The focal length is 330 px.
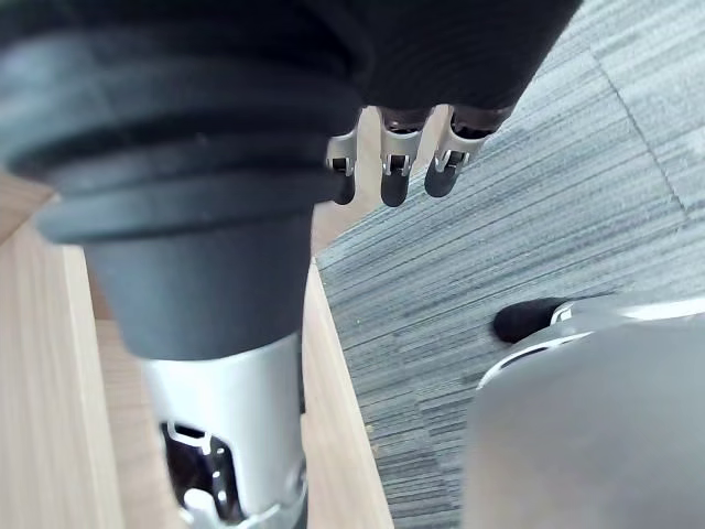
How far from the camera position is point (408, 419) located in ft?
1.976

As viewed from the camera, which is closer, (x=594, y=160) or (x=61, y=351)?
(x=61, y=351)

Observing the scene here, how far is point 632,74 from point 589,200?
7.89 inches

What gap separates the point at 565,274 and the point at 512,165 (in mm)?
199

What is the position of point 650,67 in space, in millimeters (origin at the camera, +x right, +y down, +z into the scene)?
(462, -315, 479)

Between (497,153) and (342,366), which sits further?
(342,366)

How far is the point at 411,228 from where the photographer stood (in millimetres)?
631

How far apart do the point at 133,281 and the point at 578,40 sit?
2.428ft

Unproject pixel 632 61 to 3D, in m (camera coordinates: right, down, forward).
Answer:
(0.443, -0.330, 0.490)

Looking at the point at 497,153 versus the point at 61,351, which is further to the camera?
the point at 497,153

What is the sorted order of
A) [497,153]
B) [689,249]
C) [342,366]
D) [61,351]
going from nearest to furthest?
[61,351] → [689,249] → [497,153] → [342,366]

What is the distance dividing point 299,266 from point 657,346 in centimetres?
14.4

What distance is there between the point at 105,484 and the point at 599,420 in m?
0.335

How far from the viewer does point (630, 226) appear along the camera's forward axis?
1.568 feet

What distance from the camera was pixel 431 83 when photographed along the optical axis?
0.074 metres

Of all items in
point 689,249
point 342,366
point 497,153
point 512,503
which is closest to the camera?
point 512,503

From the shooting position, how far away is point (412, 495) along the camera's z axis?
0.585 metres

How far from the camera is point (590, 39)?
517 millimetres

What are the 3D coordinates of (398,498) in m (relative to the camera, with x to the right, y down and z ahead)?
(0.100, 0.400, 0.595)

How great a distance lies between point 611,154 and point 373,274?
0.423m

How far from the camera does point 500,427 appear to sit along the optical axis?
12.6cm

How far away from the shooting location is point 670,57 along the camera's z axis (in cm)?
46.7

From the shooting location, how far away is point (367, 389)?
642 millimetres
